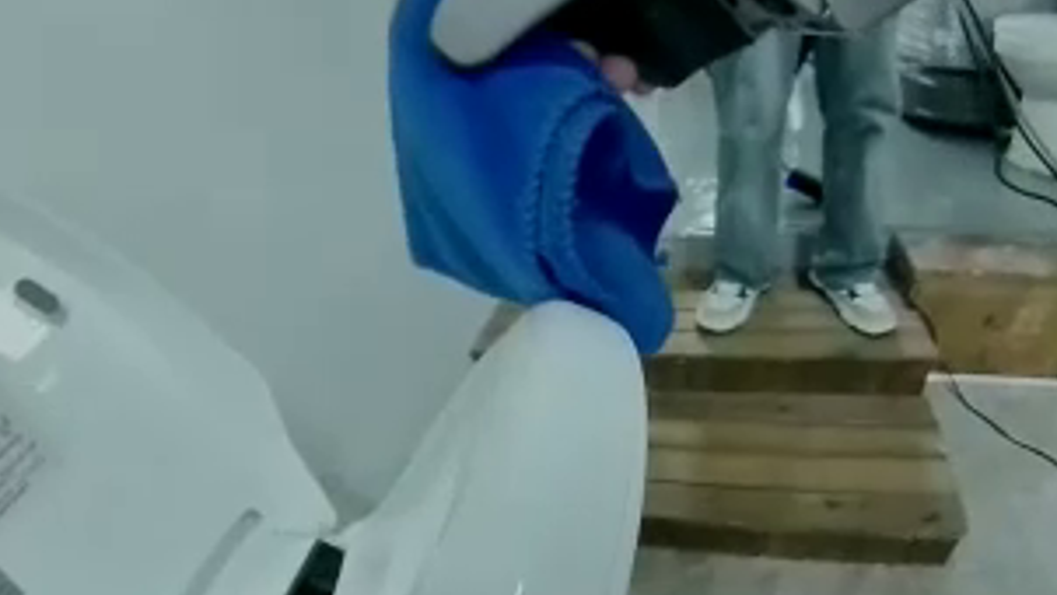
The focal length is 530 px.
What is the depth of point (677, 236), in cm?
130.0
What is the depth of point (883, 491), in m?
0.808
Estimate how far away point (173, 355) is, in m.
0.439
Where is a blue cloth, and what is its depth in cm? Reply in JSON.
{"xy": [533, 183], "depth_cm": 15.0}
